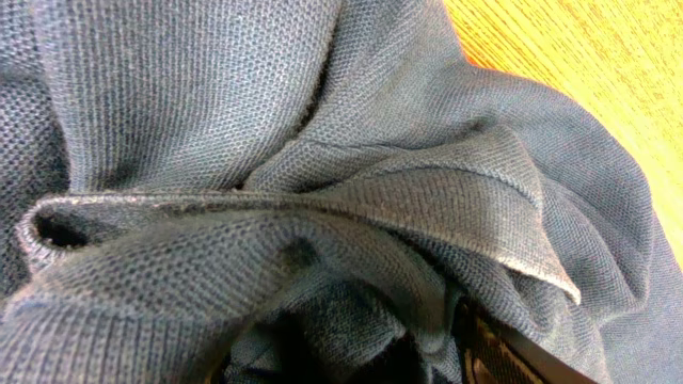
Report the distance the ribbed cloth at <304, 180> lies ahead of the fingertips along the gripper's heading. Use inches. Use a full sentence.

The axial distance from the jaws to the ribbed cloth at <304, 180> is 0.5 in.

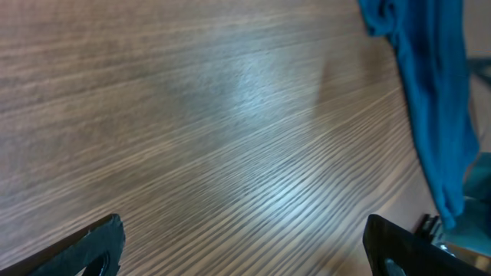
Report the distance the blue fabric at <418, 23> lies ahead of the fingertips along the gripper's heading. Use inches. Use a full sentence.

The axial distance from the jaws to the blue fabric at <418, 23> is 12.8 in.

